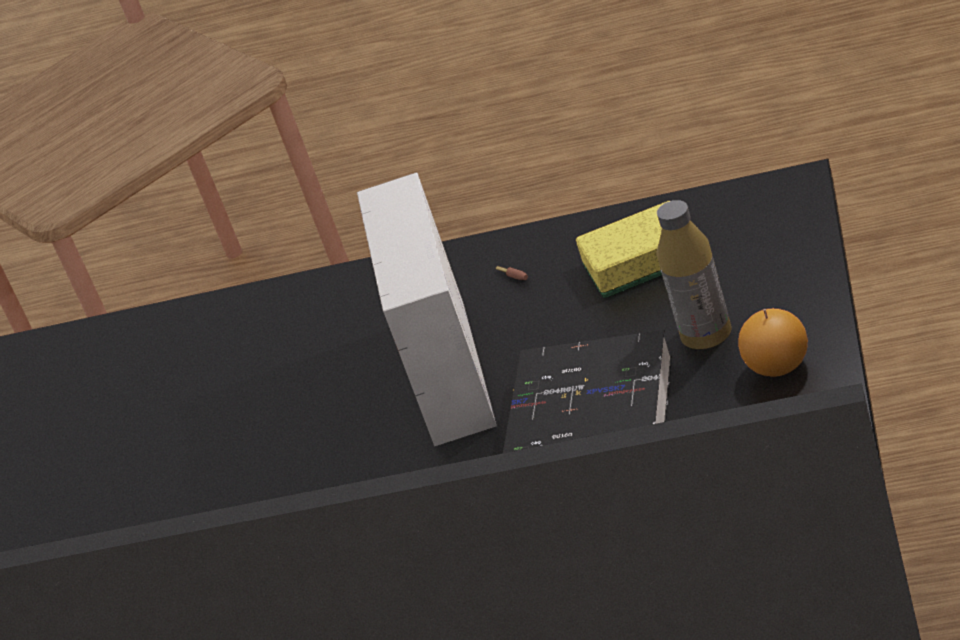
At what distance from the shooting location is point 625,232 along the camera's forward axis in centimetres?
236.9

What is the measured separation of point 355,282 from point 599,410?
17.45 inches

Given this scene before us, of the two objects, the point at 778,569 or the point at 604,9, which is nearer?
the point at 778,569

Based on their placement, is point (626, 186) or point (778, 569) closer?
point (778, 569)

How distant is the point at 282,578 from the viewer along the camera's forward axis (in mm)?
1747

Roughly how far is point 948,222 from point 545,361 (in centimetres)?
129.1

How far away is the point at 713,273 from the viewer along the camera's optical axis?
220.4 centimetres

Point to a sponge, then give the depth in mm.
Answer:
(622,252), 2342 mm

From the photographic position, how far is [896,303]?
3.240 metres

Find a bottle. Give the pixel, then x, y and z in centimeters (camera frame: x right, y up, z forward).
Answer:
[691, 279], at (20.2, 3.9, 219.1)

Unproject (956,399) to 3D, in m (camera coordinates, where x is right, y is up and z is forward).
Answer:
(0.631, -0.105, 3.045)

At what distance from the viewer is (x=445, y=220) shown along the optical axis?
3.731 m

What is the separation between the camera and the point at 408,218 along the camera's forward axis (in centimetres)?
225.1

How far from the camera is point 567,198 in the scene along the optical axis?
368.3cm

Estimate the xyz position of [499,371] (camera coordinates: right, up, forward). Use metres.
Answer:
(0.020, -0.052, 2.302)

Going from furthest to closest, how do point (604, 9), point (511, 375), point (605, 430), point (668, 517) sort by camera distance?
point (604, 9) → point (511, 375) → point (605, 430) → point (668, 517)

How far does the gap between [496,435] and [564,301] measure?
0.678 ft

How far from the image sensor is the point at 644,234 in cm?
235.7

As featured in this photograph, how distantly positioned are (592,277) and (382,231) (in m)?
0.250
